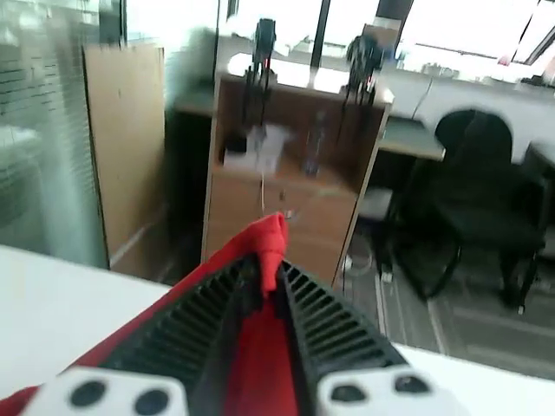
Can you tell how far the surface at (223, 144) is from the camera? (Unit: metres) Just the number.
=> 1.53
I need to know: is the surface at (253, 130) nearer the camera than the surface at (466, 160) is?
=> yep
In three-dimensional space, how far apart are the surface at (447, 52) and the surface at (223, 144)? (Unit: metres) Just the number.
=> 1.19
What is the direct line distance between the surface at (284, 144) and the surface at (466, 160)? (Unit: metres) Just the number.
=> 0.95
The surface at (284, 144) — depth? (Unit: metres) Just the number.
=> 1.56
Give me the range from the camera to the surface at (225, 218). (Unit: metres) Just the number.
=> 1.57
